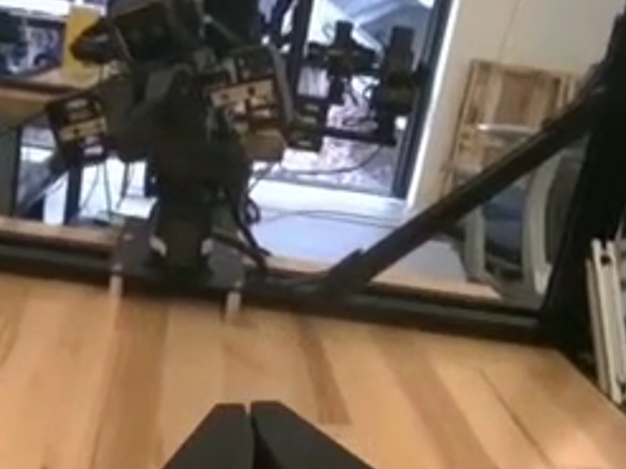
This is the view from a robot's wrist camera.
The scene depth at the spot at pixel <487, 110> is 200 inches.
Looking through the camera, the spot at pixel <609, 178> is about 30 inches away.
The direct distance between the spot at pixel <46, 318> and the spot at pixel <143, 148> works out to 7 inches.
Straight-line distance, the spot at pixel <508, 234> to the spot at pixel <242, 155>: 80 inches.
